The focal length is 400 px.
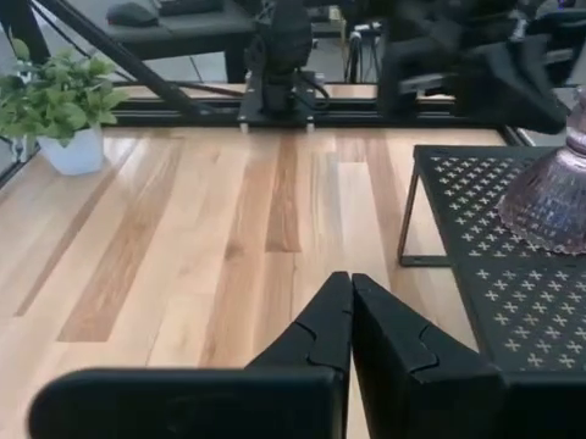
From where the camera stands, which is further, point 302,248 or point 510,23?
point 302,248

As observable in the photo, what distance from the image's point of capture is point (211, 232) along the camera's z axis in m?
0.47

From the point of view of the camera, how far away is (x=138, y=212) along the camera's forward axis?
49.6 cm

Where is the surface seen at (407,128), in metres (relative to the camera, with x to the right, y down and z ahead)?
(0.187, -0.149, 0.644)

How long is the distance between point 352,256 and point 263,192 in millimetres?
158

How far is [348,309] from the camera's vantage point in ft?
0.26

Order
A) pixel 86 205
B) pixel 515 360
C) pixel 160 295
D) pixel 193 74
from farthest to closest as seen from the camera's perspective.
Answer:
pixel 193 74 → pixel 86 205 → pixel 160 295 → pixel 515 360

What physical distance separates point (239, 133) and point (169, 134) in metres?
0.11

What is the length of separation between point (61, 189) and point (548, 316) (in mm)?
559

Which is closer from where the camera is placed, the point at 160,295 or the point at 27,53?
the point at 160,295

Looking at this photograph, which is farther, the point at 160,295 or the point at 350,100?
the point at 350,100

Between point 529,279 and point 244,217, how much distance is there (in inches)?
12.87

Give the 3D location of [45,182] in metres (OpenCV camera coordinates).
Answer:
(-0.332, -0.050, 0.549)

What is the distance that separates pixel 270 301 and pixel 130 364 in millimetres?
132

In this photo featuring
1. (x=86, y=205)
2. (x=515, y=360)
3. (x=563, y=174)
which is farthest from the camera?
(x=86, y=205)

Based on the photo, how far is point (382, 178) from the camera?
1.764 feet

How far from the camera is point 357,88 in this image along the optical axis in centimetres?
75.2

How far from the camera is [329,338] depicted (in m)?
0.07

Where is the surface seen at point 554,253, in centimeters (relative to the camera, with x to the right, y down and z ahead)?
(16.5, 2.1, 24.1)

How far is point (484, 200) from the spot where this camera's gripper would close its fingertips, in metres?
0.21

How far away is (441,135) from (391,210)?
0.21 m

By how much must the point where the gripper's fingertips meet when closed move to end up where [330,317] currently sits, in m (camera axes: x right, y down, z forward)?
(-0.009, 0.000, -0.032)

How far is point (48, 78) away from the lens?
1.565ft

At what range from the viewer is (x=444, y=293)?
387 millimetres

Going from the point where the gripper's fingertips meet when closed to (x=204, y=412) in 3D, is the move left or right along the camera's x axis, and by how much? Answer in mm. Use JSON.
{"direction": "left", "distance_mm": 24}

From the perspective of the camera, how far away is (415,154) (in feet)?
1.11

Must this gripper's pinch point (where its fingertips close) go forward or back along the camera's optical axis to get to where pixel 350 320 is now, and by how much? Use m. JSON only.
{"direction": "back", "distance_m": 0.028}
